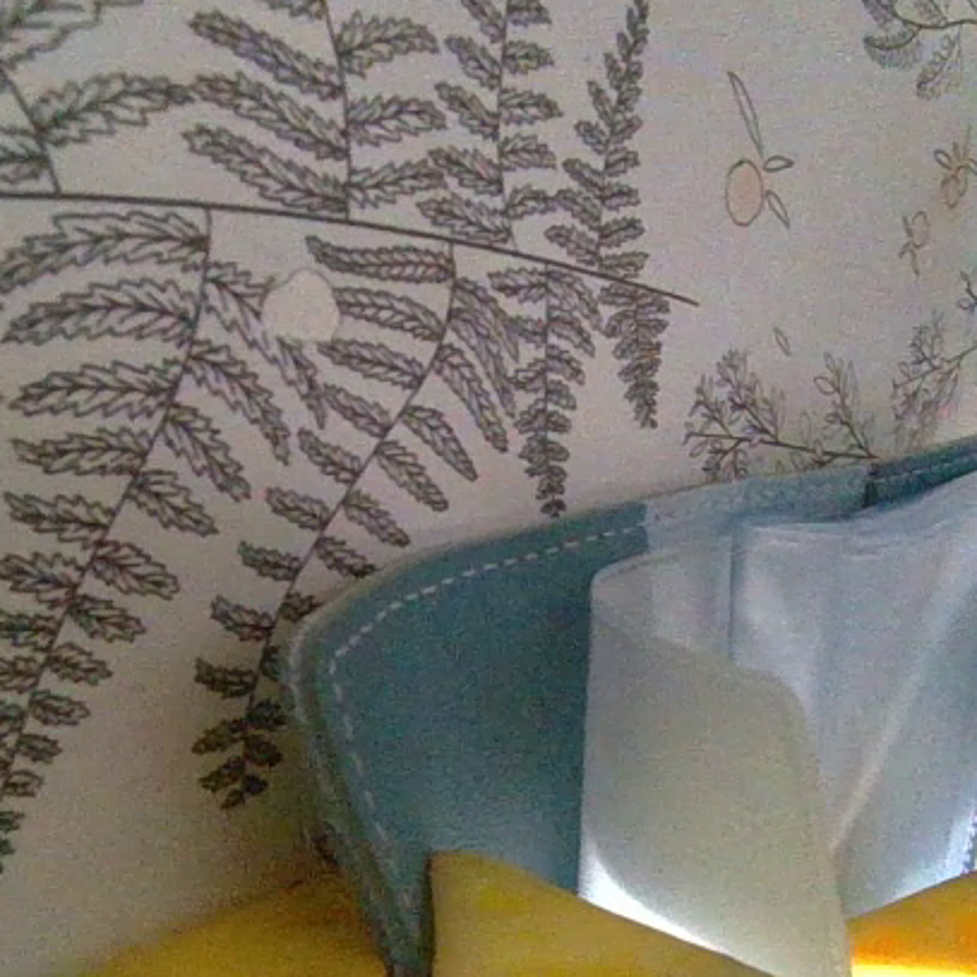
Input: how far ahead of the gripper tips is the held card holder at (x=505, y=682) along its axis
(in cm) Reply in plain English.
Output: Looking down the gripper's axis, the fingertips are behind the held card holder at (x=505, y=682) by 1.1 cm.
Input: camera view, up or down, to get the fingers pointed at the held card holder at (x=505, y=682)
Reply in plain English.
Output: To point straight at the held card holder at (x=505, y=682), the robot's hand shifts in its camera picture up.
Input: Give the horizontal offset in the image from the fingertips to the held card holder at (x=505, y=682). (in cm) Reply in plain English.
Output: To line the gripper up with the held card holder at (x=505, y=682), it needs to move 1.0 cm right.
